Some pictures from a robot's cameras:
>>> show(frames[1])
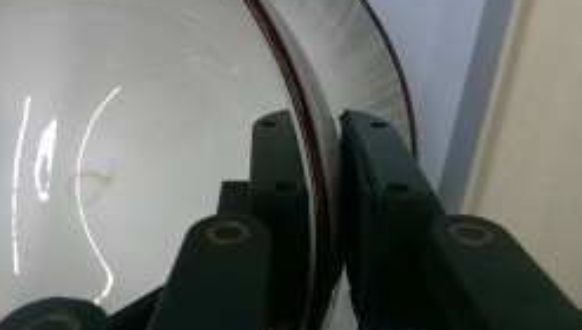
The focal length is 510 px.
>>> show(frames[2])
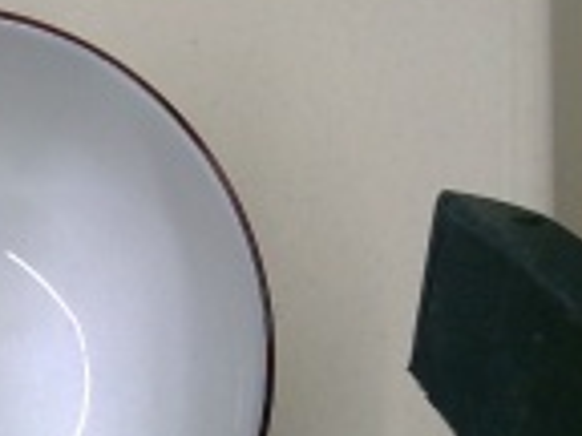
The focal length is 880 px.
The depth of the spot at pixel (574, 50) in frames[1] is 17.3 centimetres.
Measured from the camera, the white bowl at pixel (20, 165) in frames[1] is 15.2 centimetres away.
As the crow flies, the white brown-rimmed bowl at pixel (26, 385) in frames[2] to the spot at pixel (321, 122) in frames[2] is 9.2 centimetres.
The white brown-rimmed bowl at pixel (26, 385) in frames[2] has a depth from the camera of 18.7 centimetres.
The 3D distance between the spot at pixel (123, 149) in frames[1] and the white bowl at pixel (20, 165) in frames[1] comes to 3.4 centimetres.
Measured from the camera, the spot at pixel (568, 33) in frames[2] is 22.8 centimetres away.
